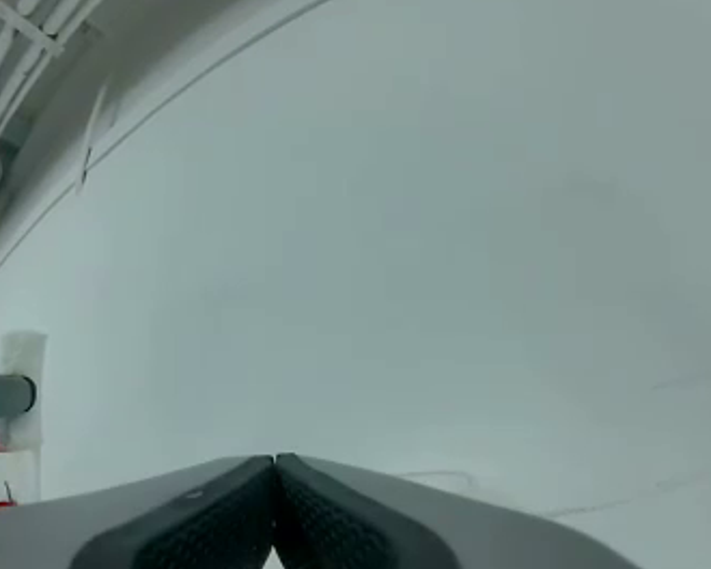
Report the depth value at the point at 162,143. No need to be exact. Estimated at 0.81m.
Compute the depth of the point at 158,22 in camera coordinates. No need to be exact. Around 1.32m.
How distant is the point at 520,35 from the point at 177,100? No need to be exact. Close to 0.95m.
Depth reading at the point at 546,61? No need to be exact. The point at 546,61 sits about 0.45m away.
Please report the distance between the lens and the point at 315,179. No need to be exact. Estimated at 0.55m.
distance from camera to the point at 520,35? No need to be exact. Roughly 0.48m from the viewpoint.
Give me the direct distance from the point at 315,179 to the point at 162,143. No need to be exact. Best guess: 0.61m.
